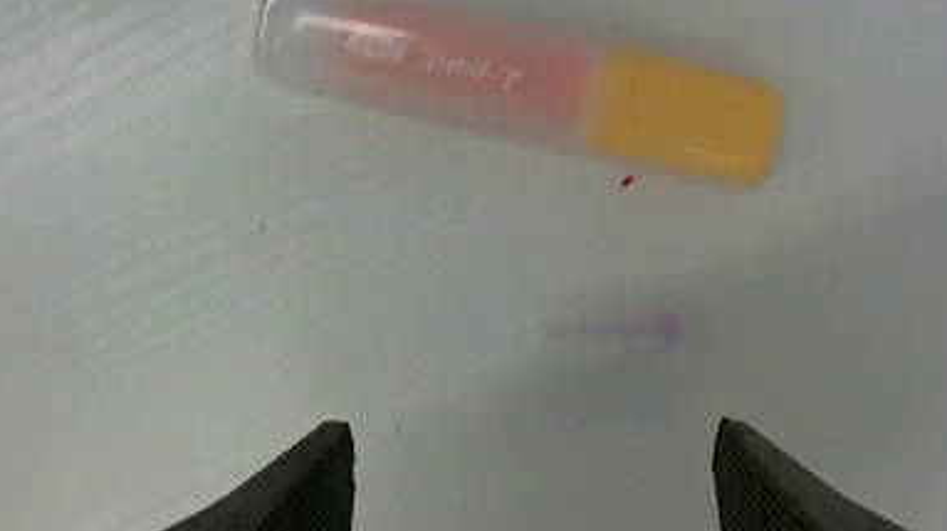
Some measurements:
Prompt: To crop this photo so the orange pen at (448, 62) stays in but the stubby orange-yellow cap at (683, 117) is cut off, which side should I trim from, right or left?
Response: Right

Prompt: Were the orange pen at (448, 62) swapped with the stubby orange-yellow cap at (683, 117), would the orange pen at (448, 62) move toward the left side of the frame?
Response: No

